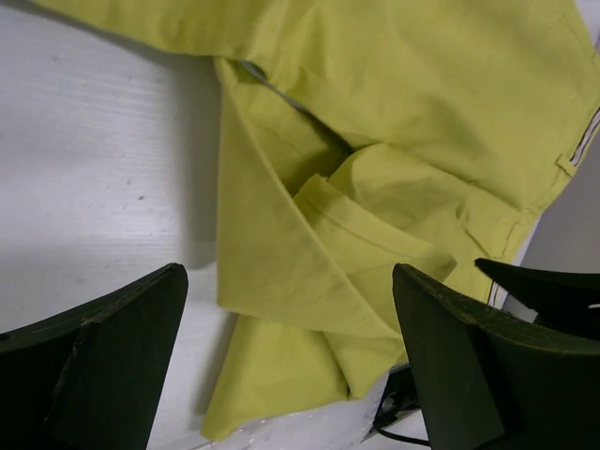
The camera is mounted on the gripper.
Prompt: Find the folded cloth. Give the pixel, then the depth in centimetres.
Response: (x=356, y=234), 22 cm

